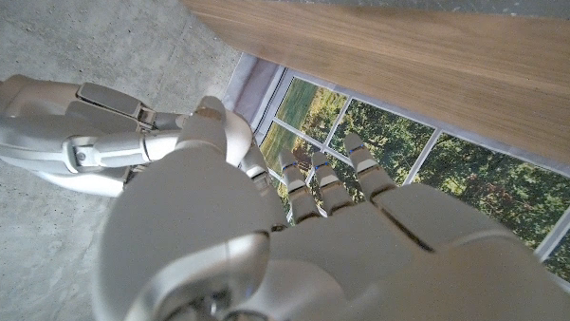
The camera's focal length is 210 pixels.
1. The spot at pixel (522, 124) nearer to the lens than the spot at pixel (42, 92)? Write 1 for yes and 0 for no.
0
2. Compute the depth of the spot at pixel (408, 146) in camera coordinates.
17.0 inches
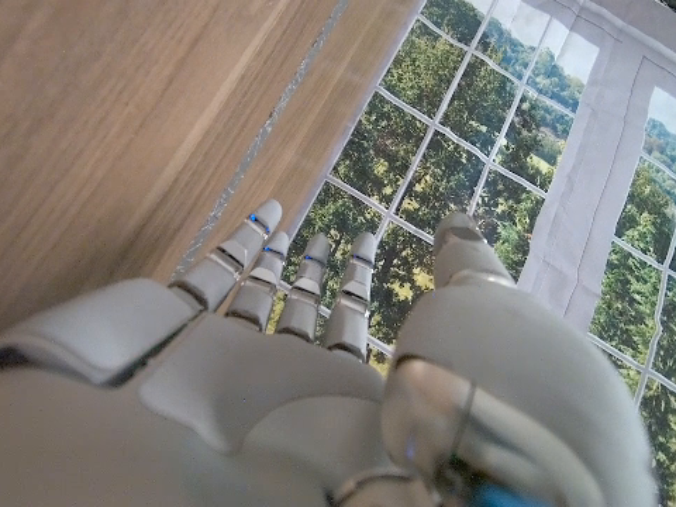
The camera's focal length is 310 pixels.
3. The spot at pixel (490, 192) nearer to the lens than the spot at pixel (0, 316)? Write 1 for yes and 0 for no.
0
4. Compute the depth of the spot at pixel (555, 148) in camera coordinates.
26.2 inches
